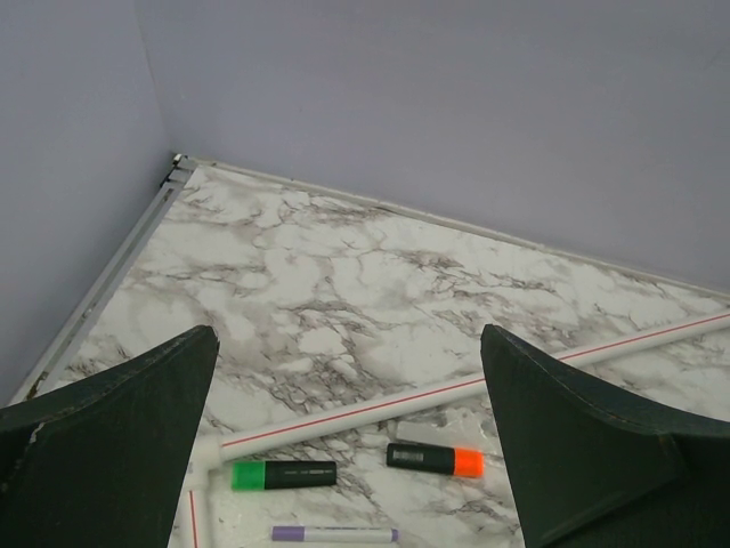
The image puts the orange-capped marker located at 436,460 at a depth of forty-eight centimetres.
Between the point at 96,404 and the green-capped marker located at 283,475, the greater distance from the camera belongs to the green-capped marker located at 283,475.
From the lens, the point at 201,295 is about fifty-seven centimetres away.
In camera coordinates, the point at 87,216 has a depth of fifty-six centimetres.
